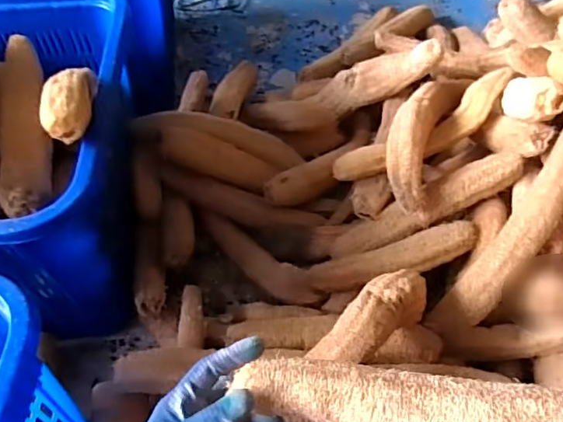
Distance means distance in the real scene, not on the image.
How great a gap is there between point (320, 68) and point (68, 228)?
0.856 m

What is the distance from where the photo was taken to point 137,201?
3.435 ft

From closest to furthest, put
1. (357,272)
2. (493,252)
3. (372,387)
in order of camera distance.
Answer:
1. (372,387)
2. (493,252)
3. (357,272)

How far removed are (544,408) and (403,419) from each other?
9.3cm

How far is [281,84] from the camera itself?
150.7 cm

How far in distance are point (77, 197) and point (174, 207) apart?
14.41 inches

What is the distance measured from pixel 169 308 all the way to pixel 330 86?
2.073ft

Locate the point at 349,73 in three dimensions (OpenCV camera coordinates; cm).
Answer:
(15.7, -30.1, 119.7)

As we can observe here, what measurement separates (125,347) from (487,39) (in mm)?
1081

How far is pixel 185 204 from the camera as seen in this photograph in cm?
106.9

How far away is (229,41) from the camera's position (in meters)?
1.630

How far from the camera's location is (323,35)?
1.636 meters

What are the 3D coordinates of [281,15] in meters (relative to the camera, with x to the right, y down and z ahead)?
(0.007, -0.606, 1.725)

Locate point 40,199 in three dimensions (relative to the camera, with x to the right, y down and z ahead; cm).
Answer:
(-32.6, -1.1, 72.2)

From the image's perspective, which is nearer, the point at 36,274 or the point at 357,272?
the point at 36,274

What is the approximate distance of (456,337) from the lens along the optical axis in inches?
31.71

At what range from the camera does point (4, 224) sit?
660mm

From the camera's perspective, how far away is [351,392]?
1.149 ft

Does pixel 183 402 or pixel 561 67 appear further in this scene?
pixel 561 67

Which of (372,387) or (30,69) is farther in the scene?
(30,69)

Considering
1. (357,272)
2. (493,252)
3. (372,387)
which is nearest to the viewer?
(372,387)

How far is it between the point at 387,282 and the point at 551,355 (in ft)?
1.055

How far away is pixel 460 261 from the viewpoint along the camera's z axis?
38.58 inches
